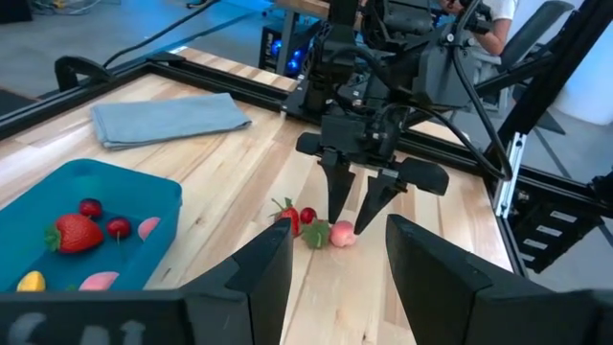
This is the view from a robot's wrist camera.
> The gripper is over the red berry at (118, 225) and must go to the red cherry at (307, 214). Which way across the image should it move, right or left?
right
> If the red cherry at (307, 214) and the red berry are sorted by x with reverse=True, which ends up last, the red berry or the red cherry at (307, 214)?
the red berry
